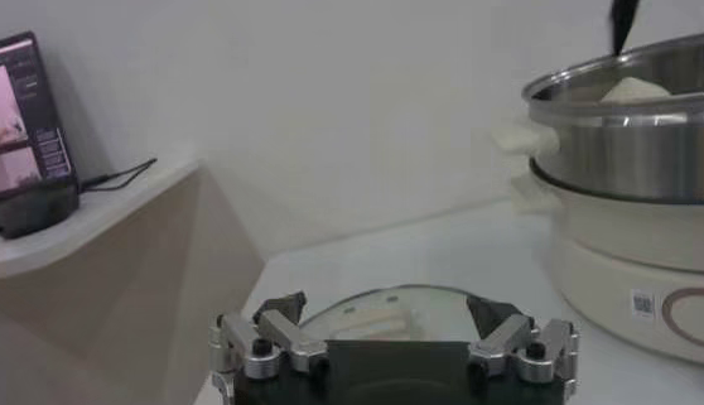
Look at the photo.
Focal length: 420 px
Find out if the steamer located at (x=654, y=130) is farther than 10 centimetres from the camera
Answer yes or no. yes
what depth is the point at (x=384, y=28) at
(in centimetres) 61.8 centimetres
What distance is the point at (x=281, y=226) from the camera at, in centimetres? 74.8 centimetres
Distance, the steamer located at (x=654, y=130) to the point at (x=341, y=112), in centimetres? 47.4 centimetres
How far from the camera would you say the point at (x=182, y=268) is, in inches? 31.3 inches
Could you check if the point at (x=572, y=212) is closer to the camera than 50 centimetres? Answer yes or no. yes
